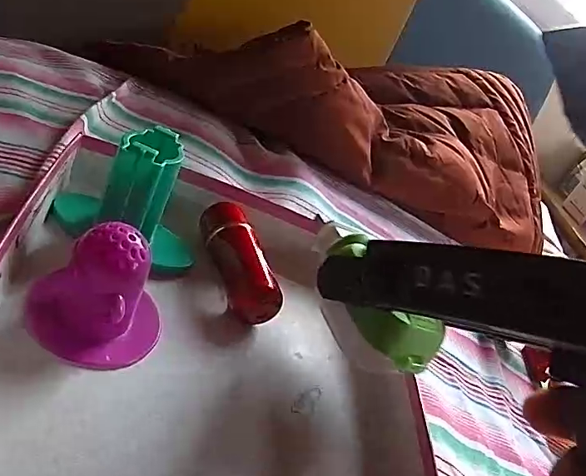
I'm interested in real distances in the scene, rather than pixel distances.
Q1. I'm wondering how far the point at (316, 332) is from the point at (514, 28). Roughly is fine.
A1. approximately 101 cm

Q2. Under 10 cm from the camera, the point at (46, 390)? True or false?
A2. false

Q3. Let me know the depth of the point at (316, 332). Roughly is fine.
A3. approximately 27 cm

